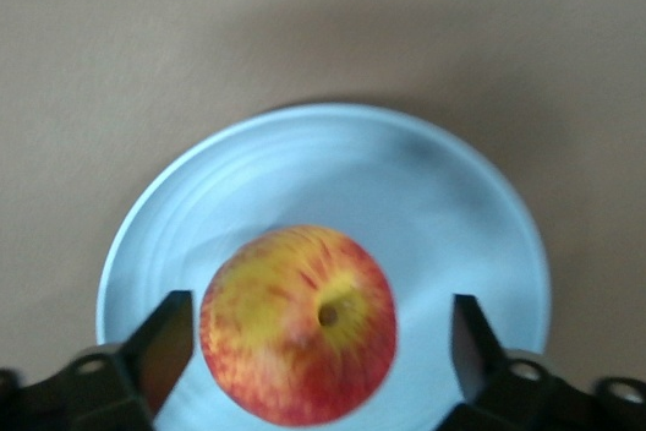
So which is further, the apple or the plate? plate
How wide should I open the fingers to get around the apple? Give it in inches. 2.2
